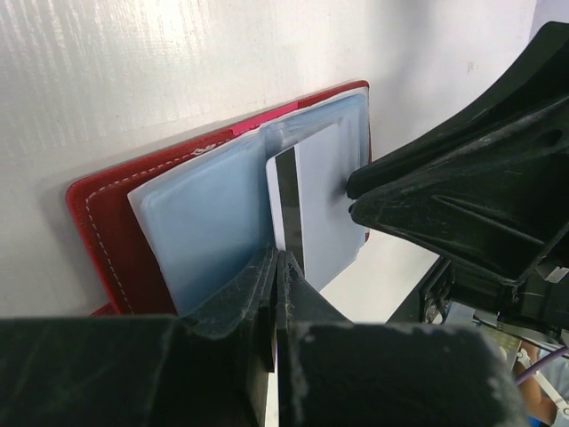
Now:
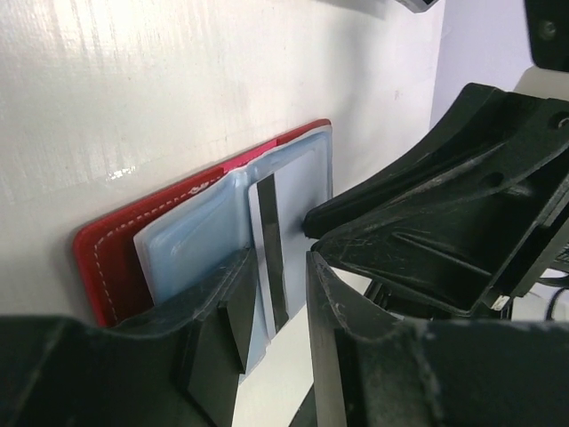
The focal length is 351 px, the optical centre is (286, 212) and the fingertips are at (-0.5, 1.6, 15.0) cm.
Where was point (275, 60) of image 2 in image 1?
[318, 25]
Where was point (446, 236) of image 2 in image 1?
[495, 200]
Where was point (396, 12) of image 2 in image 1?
out of view
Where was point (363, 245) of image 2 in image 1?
[400, 207]
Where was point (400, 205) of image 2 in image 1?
[441, 166]
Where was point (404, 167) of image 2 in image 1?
[457, 126]
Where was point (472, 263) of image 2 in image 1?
[523, 230]
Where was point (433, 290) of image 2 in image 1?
[479, 256]
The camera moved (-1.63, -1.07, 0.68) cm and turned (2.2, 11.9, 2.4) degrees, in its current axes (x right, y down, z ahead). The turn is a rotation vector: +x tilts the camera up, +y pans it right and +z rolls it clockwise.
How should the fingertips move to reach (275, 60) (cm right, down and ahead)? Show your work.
Same point in image 1: (318, 25)
Lens distortion: small
Without the rotation = (318, 25) rotated by (-2.2, -11.9, -2.4) degrees = (237, 41)
Shift in x = 237 - 275 = -38 px
Pixels from centre = 237 - 286 = -49 px
Depth = (focal length * move right - pixels from centre * move ahead) / shift = (351 * (-1.63) - (-49) * 0.68) / (-38) = (-572.13 - (-33.32)) / (-38) = -538.81 / (-38) = 14.2 cm
Right of the camera = (x - centre x) * depth / focal length = (275 - 286) * 14.2 / 351 = -0.4 cm
Down from the camera = (y - centre y) * depth / focal length = (60 - 212) * 14.2 / 351 = -6.1 cm
Offset = (right, down, depth) - fingertips = (-0.4, -6.1, 14.2) - (-0.5, 1.6, 15.0) = (0.1, -7.7, -0.8) cm
Is that point where the fingertips would close? no
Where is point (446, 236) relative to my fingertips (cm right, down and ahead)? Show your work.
Same point in image 1: (495, 200)
Lens distortion: small
Without the rotation = (495, 200) rotated by (-2.2, -11.9, -2.4) degrees = (406, 208)
Shift in x = 406 - 446 = -40 px
Pixels from centre = 406 - 286 = 120 px
Depth = (focal length * move right - pixels from centre * move ahead) / shift = (351 * (-1.63) - 120 * 0.68) / (-40) = (-572.13 - 81.6) / (-40) = -653.73 / (-40) = 16.3 cm
Right of the camera = (x - centre x) * depth / focal length = (446 - 286) * 16.3 / 351 = 7.4 cm
Down from the camera = (y - centre y) * depth / focal length = (236 - 212) * 16.3 / 351 = 1.1 cm
Offset = (right, down, depth) - fingertips = (7.4, 1.1, 16.3) - (-0.5, 1.6, 15.0) = (7.9, -0.5, 1.3) cm
Is that point where the fingertips would close? no
